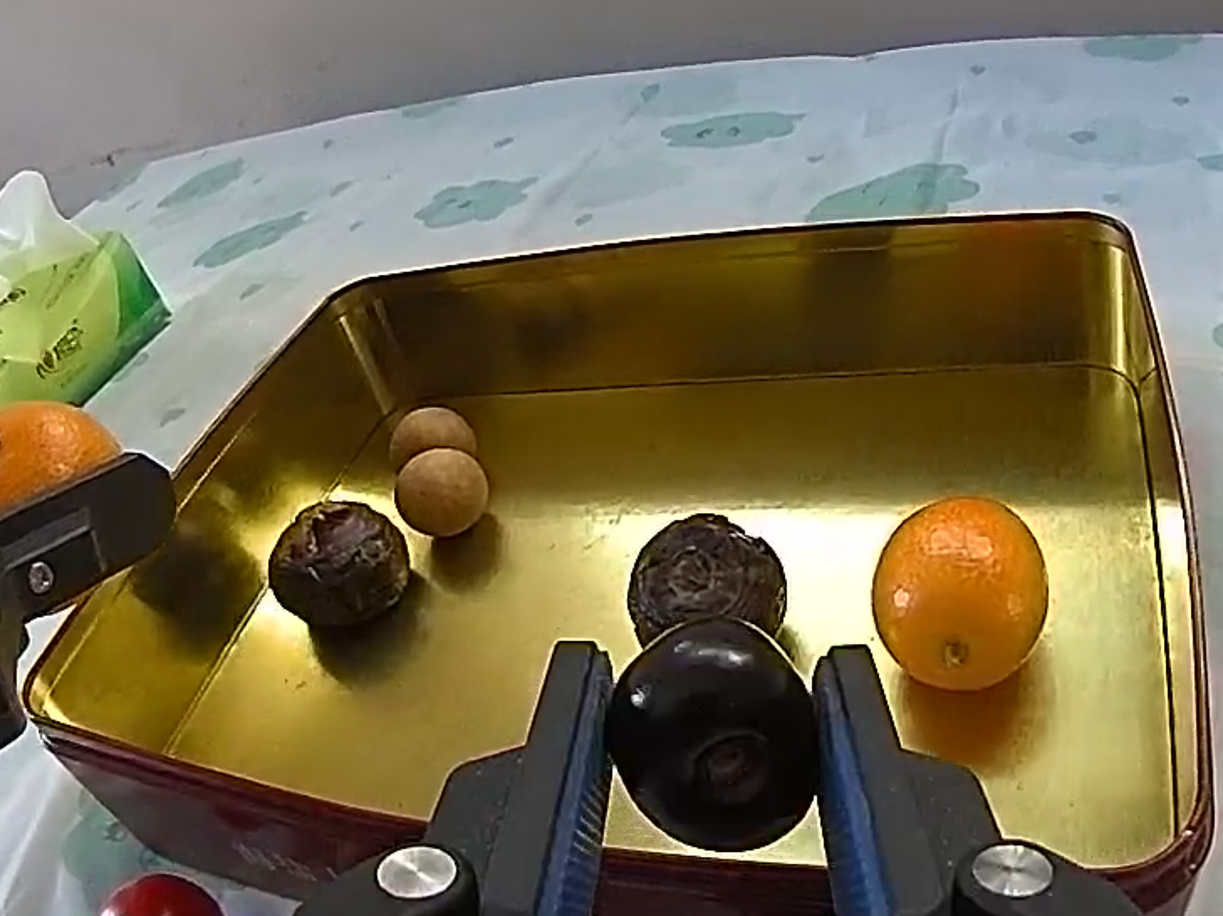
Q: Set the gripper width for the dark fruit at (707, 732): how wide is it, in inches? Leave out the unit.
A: 0.9
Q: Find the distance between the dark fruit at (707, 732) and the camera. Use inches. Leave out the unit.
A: 4.3
